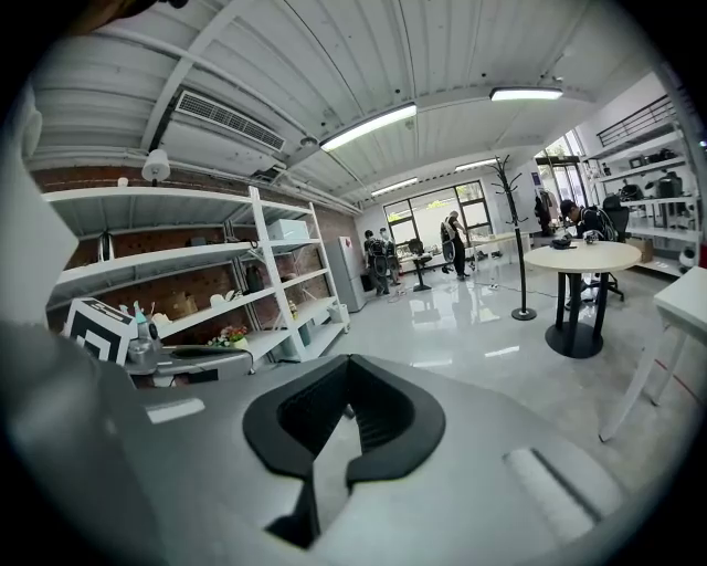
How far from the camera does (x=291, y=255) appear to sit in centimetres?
242.7

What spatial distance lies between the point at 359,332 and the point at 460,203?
16.025 feet

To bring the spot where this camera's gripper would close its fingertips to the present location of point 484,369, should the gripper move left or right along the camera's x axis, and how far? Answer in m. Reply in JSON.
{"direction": "right", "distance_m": 0.974}

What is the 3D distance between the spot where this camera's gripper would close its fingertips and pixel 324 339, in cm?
196.3

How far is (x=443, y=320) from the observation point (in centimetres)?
186.9

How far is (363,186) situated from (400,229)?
209.0 cm

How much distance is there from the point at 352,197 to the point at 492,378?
5.11 m

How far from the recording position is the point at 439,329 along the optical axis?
5.579 feet

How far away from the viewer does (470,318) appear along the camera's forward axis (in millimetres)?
1672

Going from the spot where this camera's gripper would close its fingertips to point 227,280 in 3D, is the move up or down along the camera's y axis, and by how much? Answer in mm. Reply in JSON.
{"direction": "up", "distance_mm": 87}

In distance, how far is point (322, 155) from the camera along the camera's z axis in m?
2.29

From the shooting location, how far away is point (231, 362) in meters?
0.13

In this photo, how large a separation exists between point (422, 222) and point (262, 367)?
17.508ft

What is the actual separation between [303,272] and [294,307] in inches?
46.60

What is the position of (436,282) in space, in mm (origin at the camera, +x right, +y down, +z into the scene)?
(1903, -24, 3487)

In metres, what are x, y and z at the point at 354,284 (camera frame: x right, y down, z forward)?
(0.045, 0.021, 3.085)

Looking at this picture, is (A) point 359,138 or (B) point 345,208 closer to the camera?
(A) point 359,138

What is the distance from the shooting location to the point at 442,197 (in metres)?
4.41

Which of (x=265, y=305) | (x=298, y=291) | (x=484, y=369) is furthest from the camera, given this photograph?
(x=298, y=291)

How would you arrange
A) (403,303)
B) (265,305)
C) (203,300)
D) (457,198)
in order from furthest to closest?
(457,198) → (403,303) → (265,305) → (203,300)

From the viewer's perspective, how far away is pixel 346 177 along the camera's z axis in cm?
330.3

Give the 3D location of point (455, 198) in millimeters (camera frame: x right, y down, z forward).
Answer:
(3156, -2584, 4269)

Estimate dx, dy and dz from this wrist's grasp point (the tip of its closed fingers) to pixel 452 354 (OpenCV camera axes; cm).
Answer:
(87.7, 55.9, 114.6)

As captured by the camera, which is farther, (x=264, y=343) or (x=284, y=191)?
(x=284, y=191)

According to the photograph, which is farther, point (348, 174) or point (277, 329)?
point (348, 174)

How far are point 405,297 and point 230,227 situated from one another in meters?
3.00

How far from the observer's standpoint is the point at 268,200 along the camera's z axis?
7.297 ft
